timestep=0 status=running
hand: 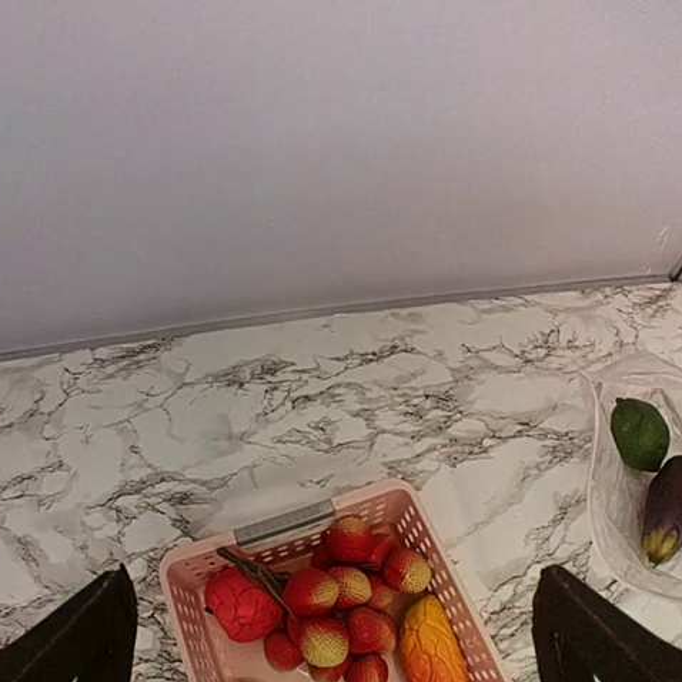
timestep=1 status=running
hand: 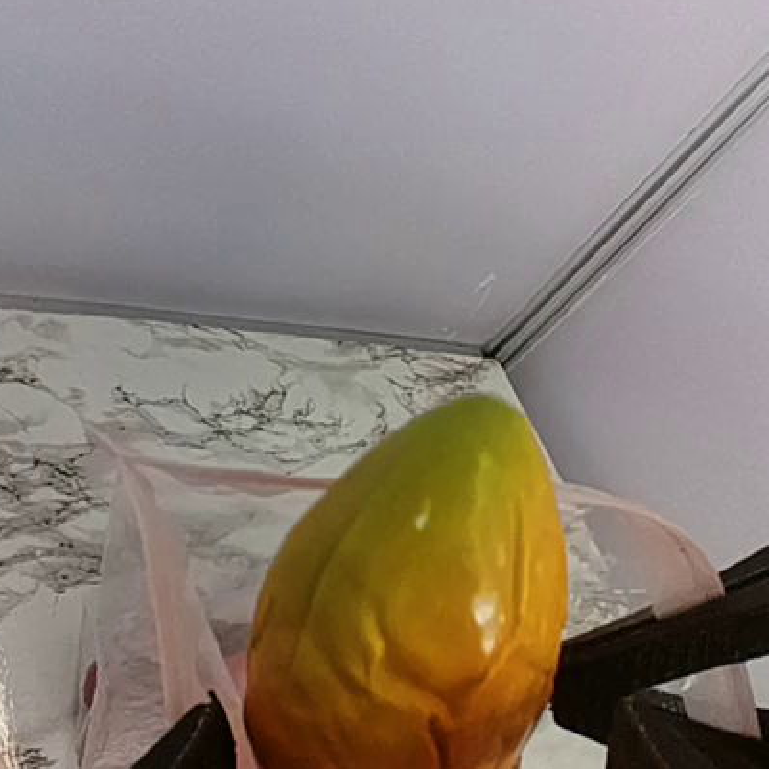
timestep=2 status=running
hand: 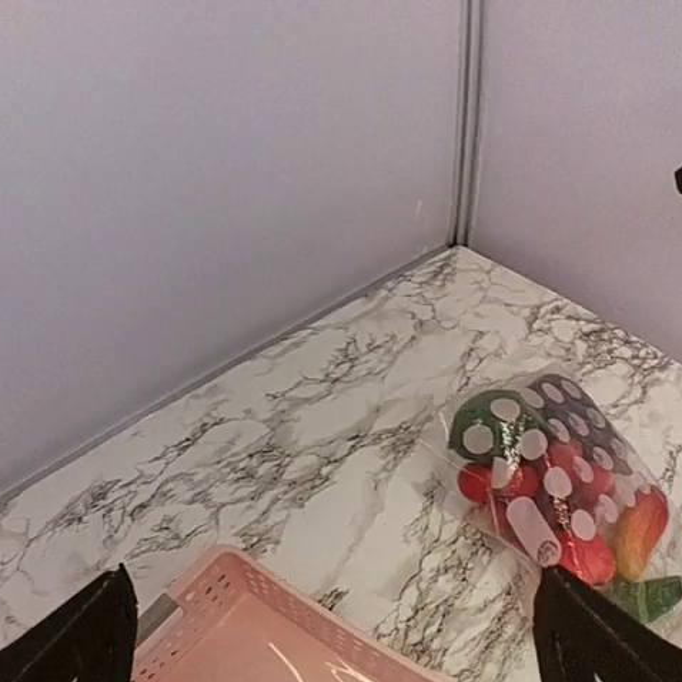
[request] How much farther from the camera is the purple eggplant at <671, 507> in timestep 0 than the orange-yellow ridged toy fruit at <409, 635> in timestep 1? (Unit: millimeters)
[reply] 289
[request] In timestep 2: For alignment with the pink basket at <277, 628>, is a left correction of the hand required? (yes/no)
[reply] Yes.
